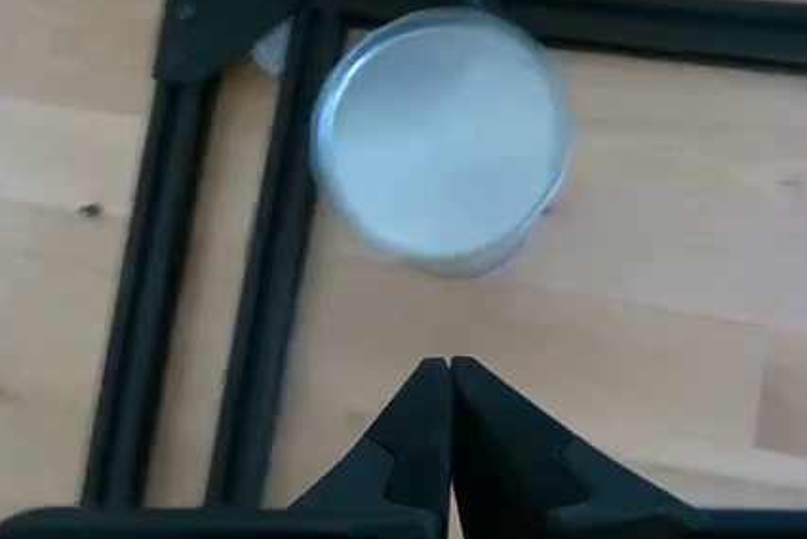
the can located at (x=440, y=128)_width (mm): 71
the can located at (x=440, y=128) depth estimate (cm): 16.9
